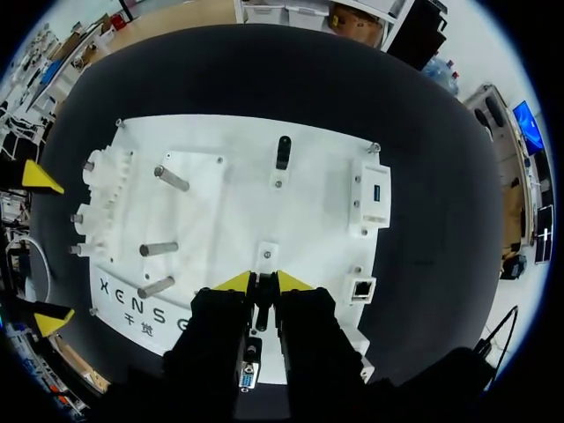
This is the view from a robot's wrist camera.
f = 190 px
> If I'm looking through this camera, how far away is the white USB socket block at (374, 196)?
Close to 4.7 in.
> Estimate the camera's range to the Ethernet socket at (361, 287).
Somewhere near 4.7 in.
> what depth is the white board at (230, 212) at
Looks like 5.5 in.
